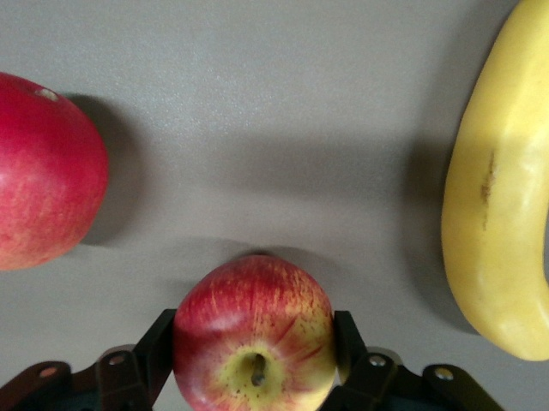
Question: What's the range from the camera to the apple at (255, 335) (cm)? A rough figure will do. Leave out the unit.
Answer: 13

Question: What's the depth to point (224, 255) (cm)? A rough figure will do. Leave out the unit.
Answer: 19

